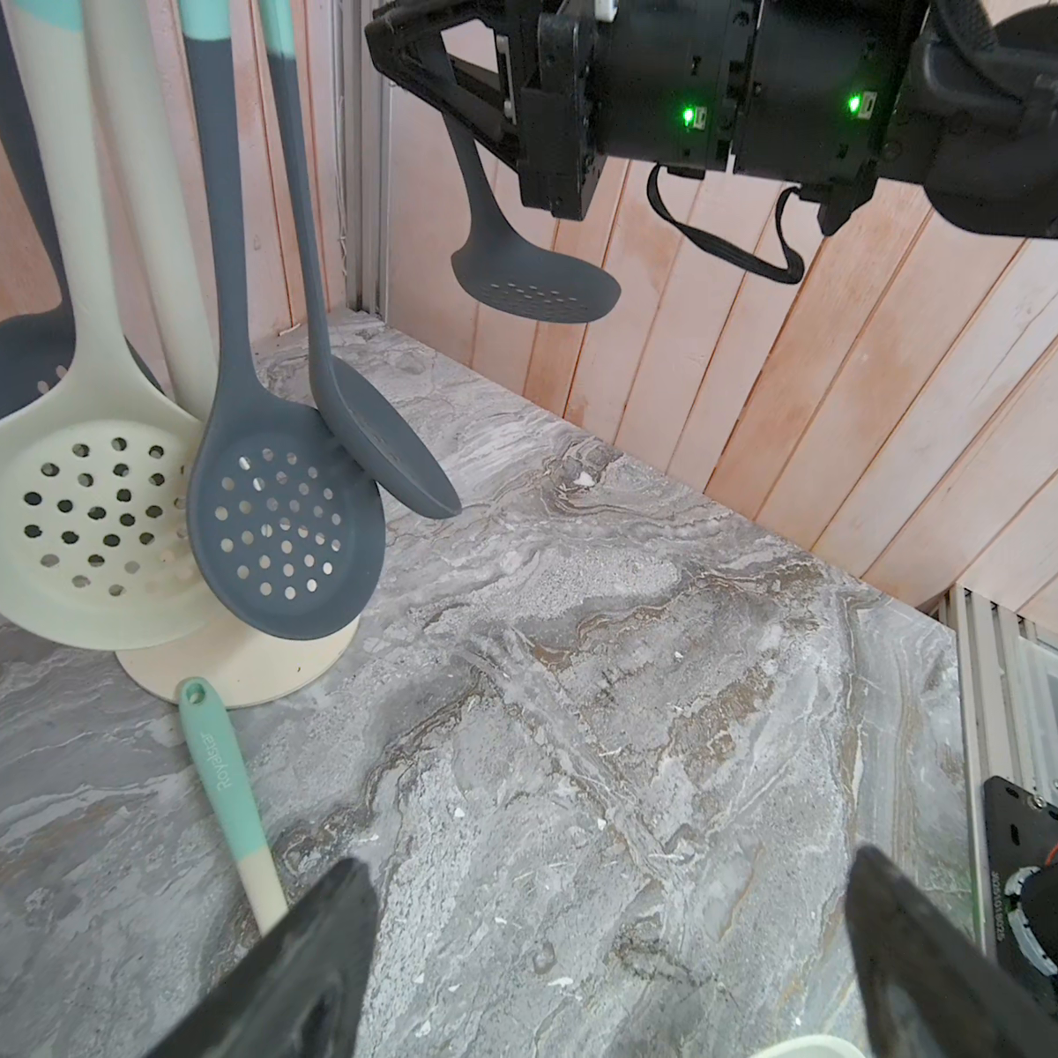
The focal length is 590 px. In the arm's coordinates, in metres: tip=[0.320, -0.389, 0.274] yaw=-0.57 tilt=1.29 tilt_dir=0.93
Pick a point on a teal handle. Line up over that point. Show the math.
Teal handle: at (206, 725)
Where the gripper would land: below the picture
Error right in the picture: about -0.166 m
Error up in the picture: about 0.136 m
Picture right, in the arm's axes = (cos(yaw), sin(yaw)) = (cos(-0.57), sin(-0.57)) = (0.842, -0.540)
Picture up, in the arm's axes = (-sin(yaw), cos(yaw)) = (0.540, 0.842)
Move = error right * picture right + error up * picture up = -0.166 * (0.842, -0.540) + 0.136 * (0.540, 0.842) = (-0.066, 0.204) m
Target = tip + move = (0.320, -0.389) + (-0.066, 0.204) = (0.254, -0.185) m
Length of the move = sqrt((-0.066)^2 + 0.204^2) = 0.214 m
Lined up before the move (within 0.02 m)? 0.214 >= 0.02, so no
